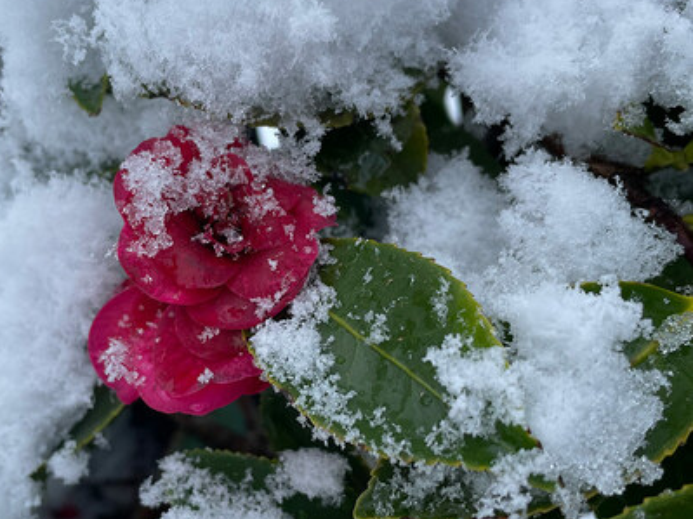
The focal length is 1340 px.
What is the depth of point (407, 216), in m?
0.371
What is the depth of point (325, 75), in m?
0.341
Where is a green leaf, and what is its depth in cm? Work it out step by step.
Location: (384, 358)
Endpoints: (322, 268), (492, 462)
Size in the image = √((492 − 322)² + (462 − 268)²) = 258 px
Real size ≈ 6.2 cm
Distance = focal length × real size ÷ size in the image = 1340 × 6.2 ÷ 258 = 32.2 cm
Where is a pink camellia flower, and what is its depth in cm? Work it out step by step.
Location: (216, 228)
Endpoints: (120, 169), (303, 283)
Size in the image = √((303 − 120)² + (283 − 169)²) = 216 px
Real size ≈ 5.4 cm
Distance = focal length × real size ÷ size in the image = 1340 × 5.4 ÷ 216 = 33.5 cm
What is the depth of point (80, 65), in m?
0.362
